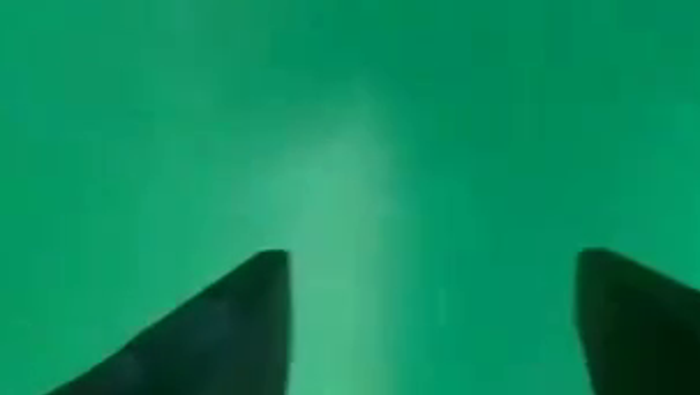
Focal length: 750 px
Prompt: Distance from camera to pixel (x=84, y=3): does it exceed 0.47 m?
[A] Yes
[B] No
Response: B

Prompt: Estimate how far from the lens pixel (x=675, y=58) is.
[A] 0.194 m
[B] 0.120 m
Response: A

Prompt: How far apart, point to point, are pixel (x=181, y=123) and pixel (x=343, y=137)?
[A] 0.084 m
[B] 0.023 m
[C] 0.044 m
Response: C

